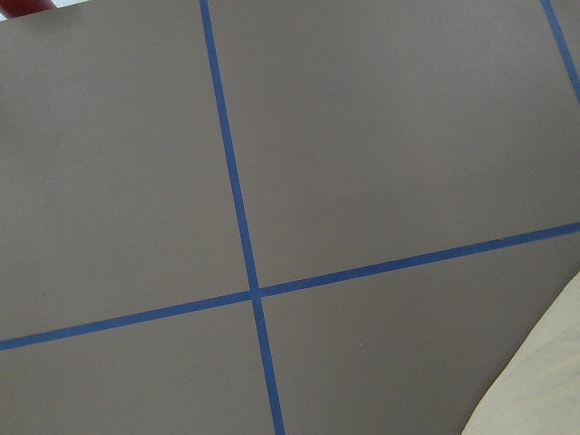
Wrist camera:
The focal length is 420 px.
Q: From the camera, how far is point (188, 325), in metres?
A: Maybe 0.449 metres.
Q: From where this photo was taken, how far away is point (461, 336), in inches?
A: It's 17.1 inches away.
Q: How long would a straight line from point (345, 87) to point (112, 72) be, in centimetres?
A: Approximately 28.1 centimetres.
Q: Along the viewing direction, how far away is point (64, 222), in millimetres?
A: Its depth is about 478 millimetres.
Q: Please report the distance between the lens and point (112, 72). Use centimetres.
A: About 51.0 centimetres.
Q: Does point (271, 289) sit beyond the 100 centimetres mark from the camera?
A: No.
